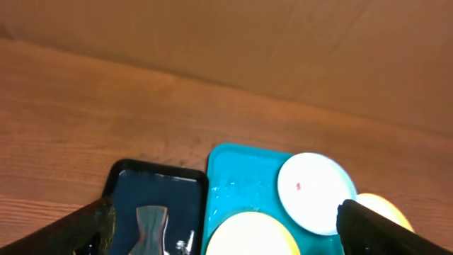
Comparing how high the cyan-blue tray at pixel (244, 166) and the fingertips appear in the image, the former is higher.
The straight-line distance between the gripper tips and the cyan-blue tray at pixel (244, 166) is 0.446 m.
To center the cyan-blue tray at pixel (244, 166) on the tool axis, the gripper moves 0.040 m right and 0.244 m down.
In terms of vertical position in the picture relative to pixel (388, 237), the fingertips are further up.
